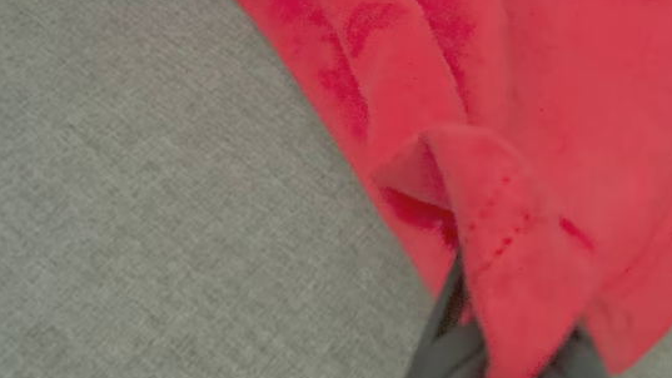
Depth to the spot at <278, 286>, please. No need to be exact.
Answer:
186 mm from the camera.
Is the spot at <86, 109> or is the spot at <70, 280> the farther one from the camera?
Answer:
Probably the spot at <86, 109>.
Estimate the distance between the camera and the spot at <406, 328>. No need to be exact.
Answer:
Estimated at 179 mm.
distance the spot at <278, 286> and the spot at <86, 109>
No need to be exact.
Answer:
They're about 86 mm apart.
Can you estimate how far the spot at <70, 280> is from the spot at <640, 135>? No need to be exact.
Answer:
Just about 187 mm.
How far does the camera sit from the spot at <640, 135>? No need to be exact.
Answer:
207 mm.
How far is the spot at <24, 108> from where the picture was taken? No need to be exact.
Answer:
About 217 mm.
